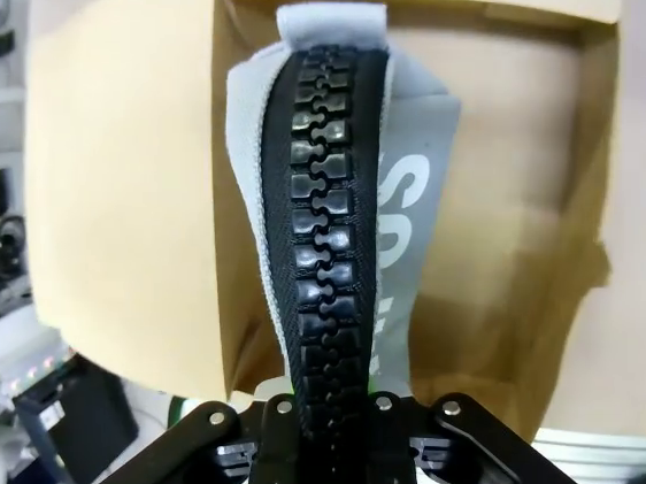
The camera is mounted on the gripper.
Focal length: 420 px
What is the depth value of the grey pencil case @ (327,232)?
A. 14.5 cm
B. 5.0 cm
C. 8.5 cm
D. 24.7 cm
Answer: C. 8.5 cm
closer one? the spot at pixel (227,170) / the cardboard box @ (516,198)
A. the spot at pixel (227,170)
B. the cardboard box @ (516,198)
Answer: A. the spot at pixel (227,170)
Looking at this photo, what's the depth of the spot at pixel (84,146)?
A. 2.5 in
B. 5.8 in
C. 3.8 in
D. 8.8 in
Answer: D. 8.8 in
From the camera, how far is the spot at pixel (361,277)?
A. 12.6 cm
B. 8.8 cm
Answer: B. 8.8 cm
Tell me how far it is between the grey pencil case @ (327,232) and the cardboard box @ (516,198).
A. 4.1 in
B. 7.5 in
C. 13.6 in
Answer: B. 7.5 in
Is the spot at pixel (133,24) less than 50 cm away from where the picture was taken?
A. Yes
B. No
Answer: A. Yes
